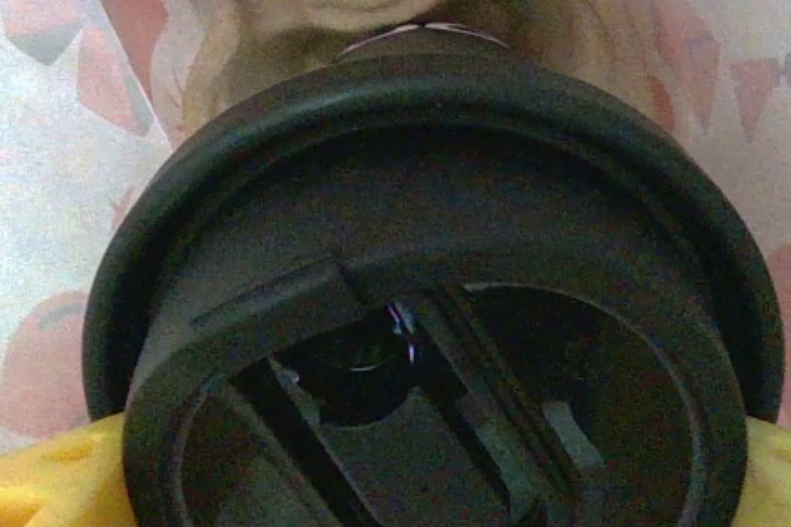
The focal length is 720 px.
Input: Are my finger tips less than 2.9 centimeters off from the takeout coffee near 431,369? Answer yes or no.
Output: Yes
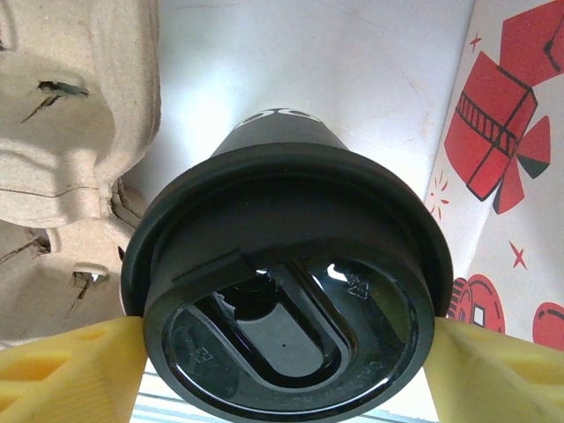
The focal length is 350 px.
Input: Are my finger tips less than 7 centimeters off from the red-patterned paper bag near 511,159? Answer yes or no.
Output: No
